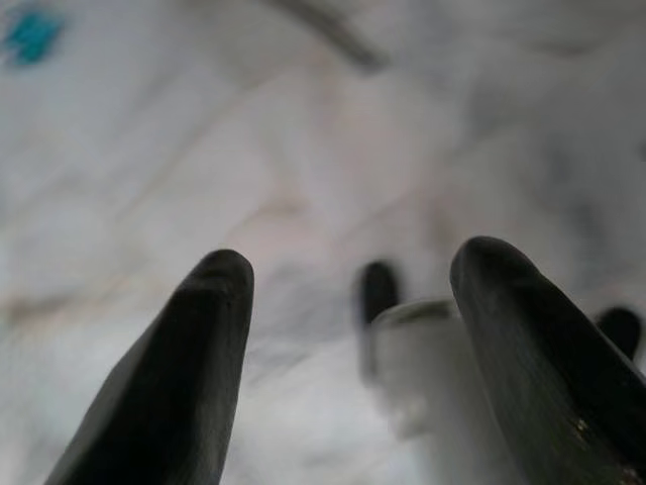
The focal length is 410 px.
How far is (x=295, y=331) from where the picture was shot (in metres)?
0.64

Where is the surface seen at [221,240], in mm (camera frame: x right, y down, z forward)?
(-166, -1, 652)

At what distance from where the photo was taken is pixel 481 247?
0.10m

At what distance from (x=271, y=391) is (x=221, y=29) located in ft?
1.97

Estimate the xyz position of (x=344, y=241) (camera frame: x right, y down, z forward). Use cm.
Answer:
(2.7, 0.0, 62.6)

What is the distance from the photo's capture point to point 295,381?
25.30 inches

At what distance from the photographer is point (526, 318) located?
0.07 metres

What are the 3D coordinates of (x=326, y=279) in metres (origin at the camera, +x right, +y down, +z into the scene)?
(-0.001, 0.057, 0.630)

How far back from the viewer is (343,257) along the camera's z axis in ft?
2.06

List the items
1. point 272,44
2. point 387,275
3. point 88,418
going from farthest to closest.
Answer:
point 272,44 → point 387,275 → point 88,418

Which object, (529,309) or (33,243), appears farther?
(33,243)

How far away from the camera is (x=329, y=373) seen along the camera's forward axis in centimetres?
63.5

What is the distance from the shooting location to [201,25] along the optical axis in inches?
27.32

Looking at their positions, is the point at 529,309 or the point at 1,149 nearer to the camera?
the point at 529,309

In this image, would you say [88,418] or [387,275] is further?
[387,275]

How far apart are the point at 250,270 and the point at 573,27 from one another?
86.4 centimetres

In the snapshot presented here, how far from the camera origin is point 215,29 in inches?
27.24

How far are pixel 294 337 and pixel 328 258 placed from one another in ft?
0.44

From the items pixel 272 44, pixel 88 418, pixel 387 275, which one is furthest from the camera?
pixel 272 44

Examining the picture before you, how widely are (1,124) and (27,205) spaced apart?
0.488ft

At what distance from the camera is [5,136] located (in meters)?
0.71

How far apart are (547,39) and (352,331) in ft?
2.01

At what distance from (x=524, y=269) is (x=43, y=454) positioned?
2.852 feet
